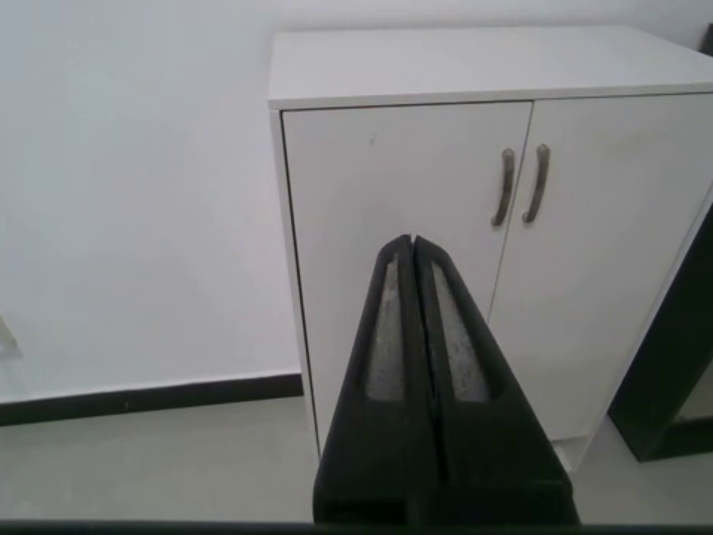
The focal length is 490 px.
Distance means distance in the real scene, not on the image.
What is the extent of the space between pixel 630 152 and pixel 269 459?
0.82m

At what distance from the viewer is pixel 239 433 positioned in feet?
3.27

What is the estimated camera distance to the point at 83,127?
0.69 m

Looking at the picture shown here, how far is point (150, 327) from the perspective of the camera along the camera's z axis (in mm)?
911

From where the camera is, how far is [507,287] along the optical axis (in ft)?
1.94

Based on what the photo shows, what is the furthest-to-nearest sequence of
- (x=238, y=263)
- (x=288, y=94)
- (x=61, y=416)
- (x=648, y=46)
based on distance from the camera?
(x=61, y=416)
(x=238, y=263)
(x=648, y=46)
(x=288, y=94)

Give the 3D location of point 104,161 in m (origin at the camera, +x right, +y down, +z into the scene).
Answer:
(-0.363, -0.153, 0.716)

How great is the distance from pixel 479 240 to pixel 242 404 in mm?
710

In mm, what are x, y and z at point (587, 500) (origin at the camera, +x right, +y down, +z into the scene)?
(431, 434, 886)

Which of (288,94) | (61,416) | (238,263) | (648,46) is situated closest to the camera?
(288,94)

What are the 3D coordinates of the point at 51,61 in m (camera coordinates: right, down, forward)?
(-0.388, -0.262, 0.634)

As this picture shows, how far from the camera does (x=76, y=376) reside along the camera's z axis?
3.160 feet

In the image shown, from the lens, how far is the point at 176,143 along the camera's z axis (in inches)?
28.03

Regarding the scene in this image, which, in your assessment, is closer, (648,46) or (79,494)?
(648,46)

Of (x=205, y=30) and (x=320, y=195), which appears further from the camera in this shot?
(x=205, y=30)

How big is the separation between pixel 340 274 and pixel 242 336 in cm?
47.7

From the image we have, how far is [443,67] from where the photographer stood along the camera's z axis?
488 millimetres

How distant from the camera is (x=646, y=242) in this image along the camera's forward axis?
57.5 centimetres

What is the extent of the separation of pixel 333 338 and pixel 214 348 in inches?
17.57

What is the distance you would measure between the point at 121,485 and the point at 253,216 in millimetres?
582

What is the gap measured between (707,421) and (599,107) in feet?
2.41

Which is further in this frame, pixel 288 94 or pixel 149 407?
pixel 149 407

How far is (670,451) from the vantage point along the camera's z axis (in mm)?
930
